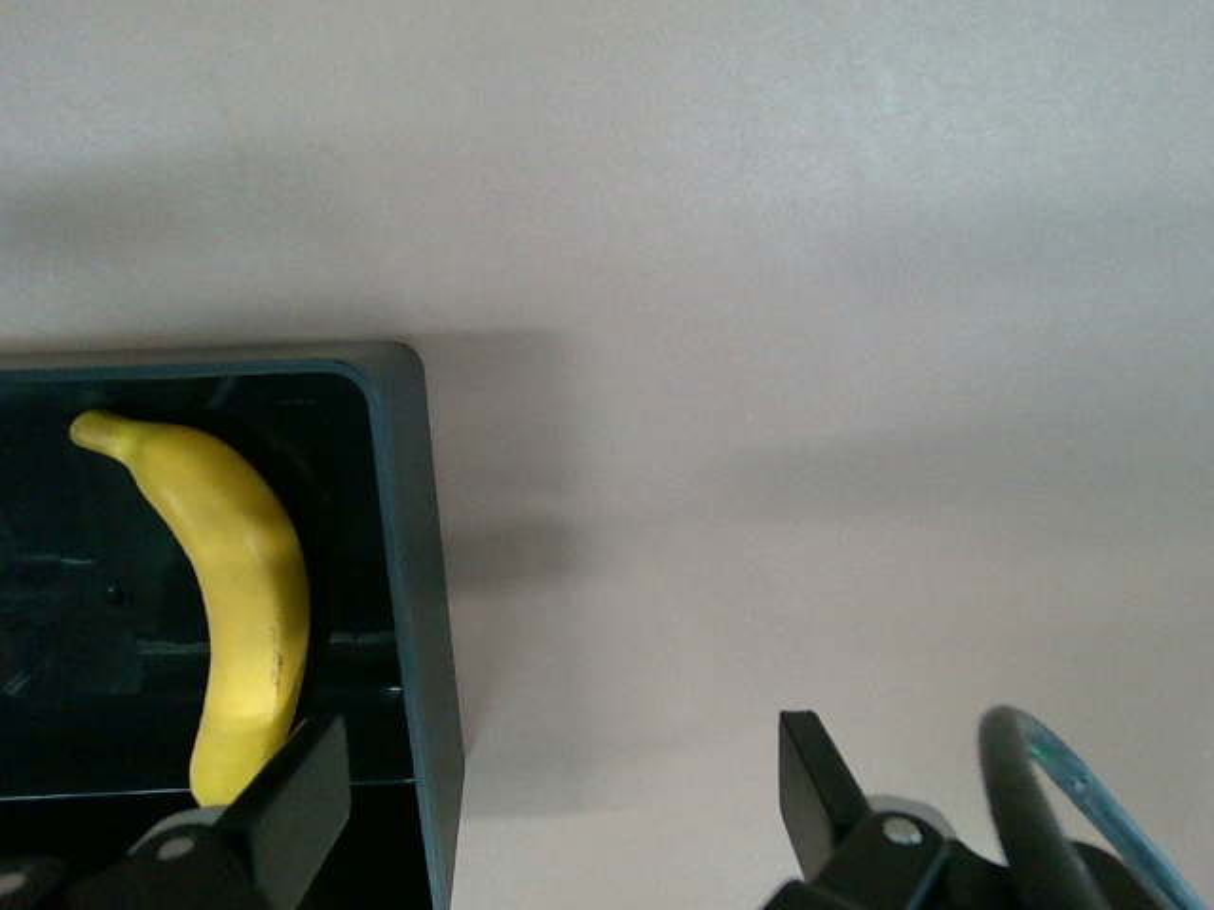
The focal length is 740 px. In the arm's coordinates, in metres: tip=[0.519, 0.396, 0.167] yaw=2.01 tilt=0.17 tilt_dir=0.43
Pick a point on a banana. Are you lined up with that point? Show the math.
Banana: at (230, 522)
Spot straight below the gripper: (583, 488)
Offset right in the image ≈ -0.131 m
Offset up in the image ≈ 0.004 m
Image right, in the arm's axes = (cos(yaw), sin(yaw)) = (cos(2.01), sin(2.01)) = (-0.425, 0.905)
Image up, in the arm's axes = (-sin(yaw), cos(yaw)) = (-0.905, -0.425)
Move = offset right × image right + offset up × image up = -0.131 × (-0.425, 0.905) + 0.004 × (-0.905, -0.425) = (0.052, -0.120) m
Target = tip + move = (0.519, 0.396) + (0.052, -0.120) = (0.571, 0.276) m
Length of the move = √(0.052² + (-0.120)²) = 0.131 m
Lined up (within 0.02 m)? 0.131 ≥ 0.02, so no
